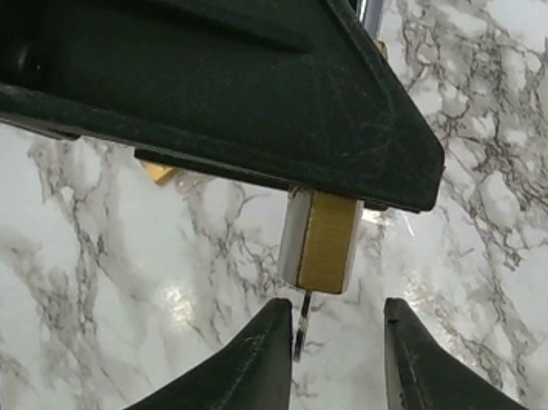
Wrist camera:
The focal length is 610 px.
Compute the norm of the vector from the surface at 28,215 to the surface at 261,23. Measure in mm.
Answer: 420 mm.
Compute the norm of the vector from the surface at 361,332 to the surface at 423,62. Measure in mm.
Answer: 204 mm.
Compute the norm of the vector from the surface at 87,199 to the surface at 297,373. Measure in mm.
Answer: 208 mm.
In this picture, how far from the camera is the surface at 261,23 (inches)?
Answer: 4 in.
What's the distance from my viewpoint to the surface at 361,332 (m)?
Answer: 0.39 m.
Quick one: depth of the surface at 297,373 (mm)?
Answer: 389 mm.
